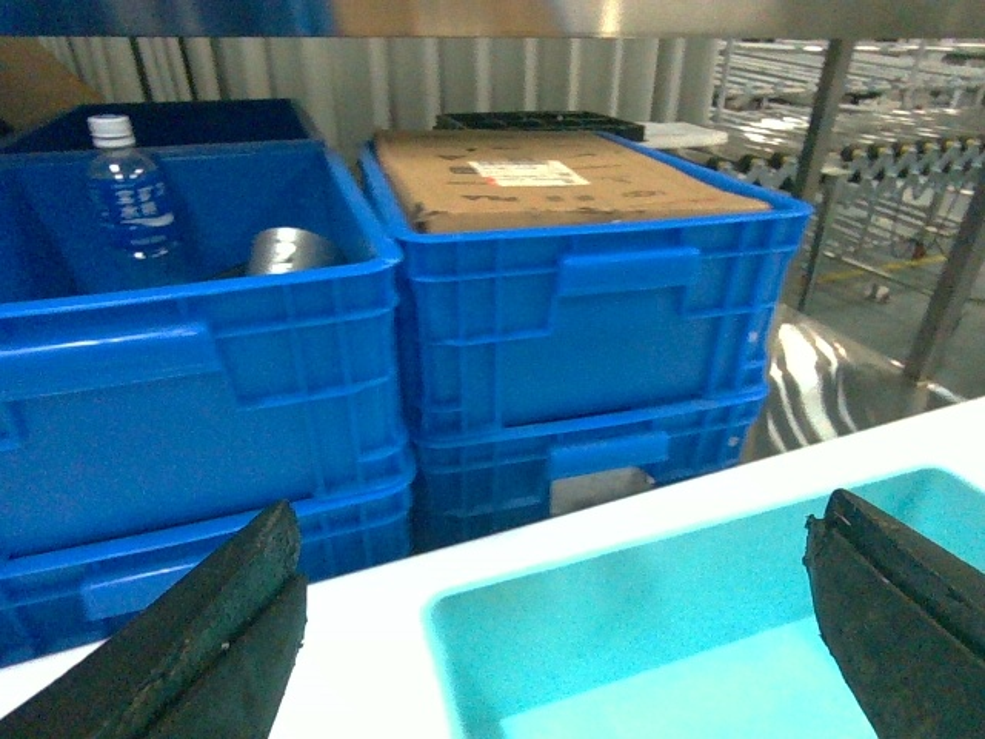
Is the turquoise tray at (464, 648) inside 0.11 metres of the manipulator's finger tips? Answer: No.
